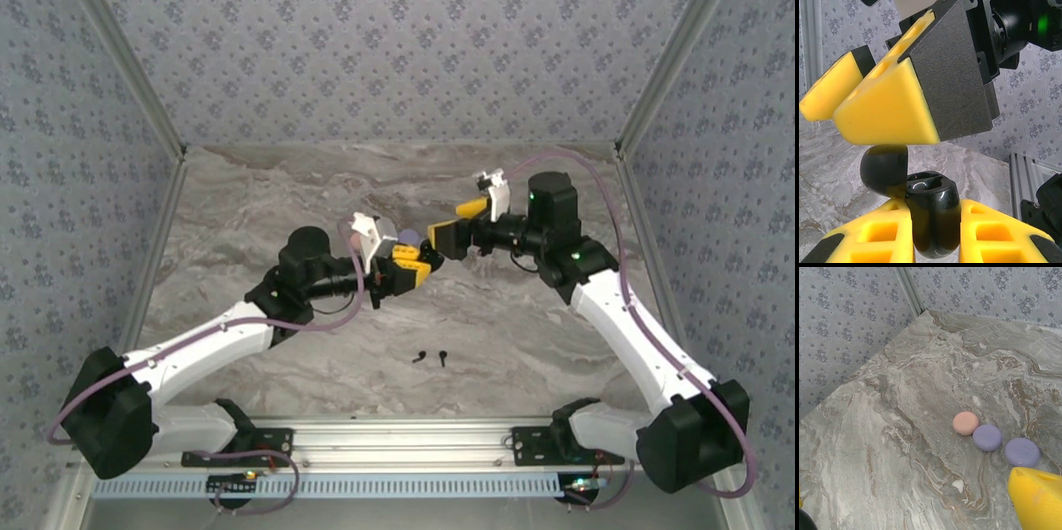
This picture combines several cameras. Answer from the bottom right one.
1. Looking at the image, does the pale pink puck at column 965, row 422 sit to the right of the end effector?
yes
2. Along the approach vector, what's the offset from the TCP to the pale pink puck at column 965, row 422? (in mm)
279 millimetres
